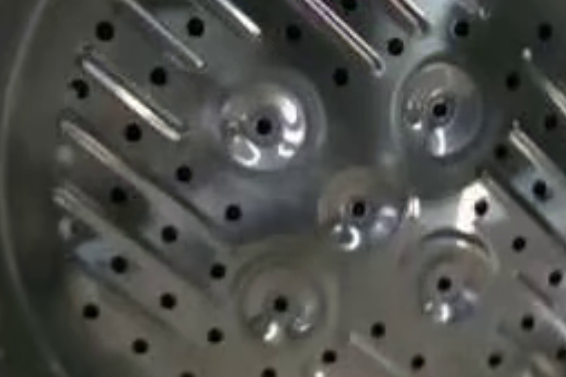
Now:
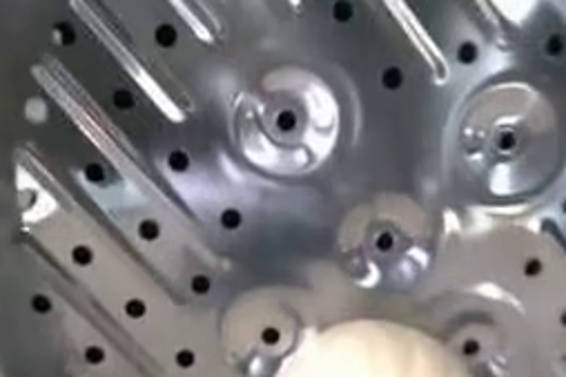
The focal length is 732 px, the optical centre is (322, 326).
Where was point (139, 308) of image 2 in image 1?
[171, 301]
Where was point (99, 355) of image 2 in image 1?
[144, 346]
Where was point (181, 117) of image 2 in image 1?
[180, 137]
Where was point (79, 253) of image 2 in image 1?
[116, 263]
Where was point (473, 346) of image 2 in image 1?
[446, 283]
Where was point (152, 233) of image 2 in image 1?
[172, 236]
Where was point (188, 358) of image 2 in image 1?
[217, 335]
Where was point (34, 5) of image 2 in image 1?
[55, 72]
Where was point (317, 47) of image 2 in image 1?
[278, 64]
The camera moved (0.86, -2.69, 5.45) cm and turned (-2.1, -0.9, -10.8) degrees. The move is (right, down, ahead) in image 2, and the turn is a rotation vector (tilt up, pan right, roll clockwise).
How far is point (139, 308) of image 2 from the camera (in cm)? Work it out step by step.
In image 1: (171, 301)
Lens distortion: small
Without the rotation = (171, 301) rotated by (2.1, 0.9, 10.8) degrees = (192, 248)
Parallax in y = 248 - 308 = -60 px
Pixels from centre = 248 - 326 = -78 px
Depth = (focal length · move down - pixels from centre · move ahead) / parallax = (732 · (-2.69) - (-78) · 5.45) / (-60) = (-1969.08 - (-425.1)) / (-60) = -1543.98 / (-60) = 25.7 cm
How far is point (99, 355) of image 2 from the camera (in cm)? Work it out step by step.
In image 1: (144, 346)
Lens distortion: small
Without the rotation = (144, 346) rotated by (2.1, 0.9, 10.8) degrees = (158, 287)
Parallax in y = 287 - 355 = -68 px
Pixels from centre = 287 - 326 = -39 px
Depth = (focal length · move down - pixels from centre · move ahead) / parallax = (732 · (-2.69) - (-39) · 5.45) / (-68) = (-1969.08 - (-212.55)) / (-68) = -1756.53 / (-68) = 25.8 cm
